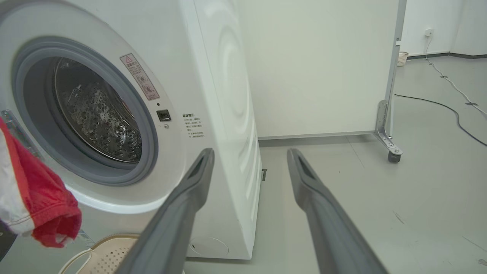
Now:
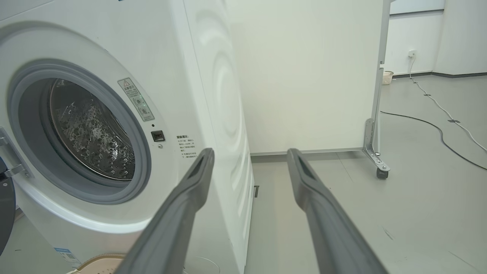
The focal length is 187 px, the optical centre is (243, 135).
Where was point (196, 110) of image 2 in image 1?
[202, 86]
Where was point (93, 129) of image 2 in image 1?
[101, 113]
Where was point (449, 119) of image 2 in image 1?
[466, 102]
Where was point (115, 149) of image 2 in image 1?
[122, 133]
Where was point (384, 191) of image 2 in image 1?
[396, 175]
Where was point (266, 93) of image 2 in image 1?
[274, 74]
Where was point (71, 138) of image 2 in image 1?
[79, 122]
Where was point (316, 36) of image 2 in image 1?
[328, 11]
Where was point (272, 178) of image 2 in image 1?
[280, 162]
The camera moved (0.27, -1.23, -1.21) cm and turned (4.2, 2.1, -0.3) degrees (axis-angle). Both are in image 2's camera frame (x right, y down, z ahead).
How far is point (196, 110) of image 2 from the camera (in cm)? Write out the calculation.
Same point in image 1: (202, 86)
Lens distortion: small
Corrected for the turn = (202, 86) rotated by (-4.2, -2.1, 0.3) degrees = (196, 100)
Parallax in y = 100 − 110 = -10 px
Pixels from centre = 100 − 135 = -35 px
Depth = (focal length × move down − pixels from centre × move ahead) ÷ parallax = (187 × (-1.23) − (-35) × (-1.21)) ÷ (-10) = (-230.01 − 42.35) ÷ (-10) = -272.36 ÷ (-10) = 27.2 cm
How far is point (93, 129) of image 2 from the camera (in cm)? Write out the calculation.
Same point in image 1: (101, 113)
Lens distortion: small
Corrected for the turn = (101, 113) rotated by (-4.2, -2.1, 0.3) degrees = (91, 126)
Parallax in y = 126 − 129 = -3 px, too small to triangulate
Depth ≈ 56.5 cm
